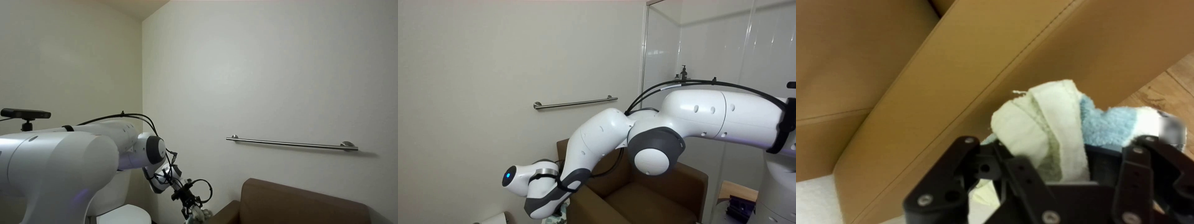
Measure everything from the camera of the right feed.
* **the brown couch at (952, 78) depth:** 216 millimeters
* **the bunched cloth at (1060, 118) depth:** 124 millimeters
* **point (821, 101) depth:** 268 millimeters
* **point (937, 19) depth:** 629 millimeters
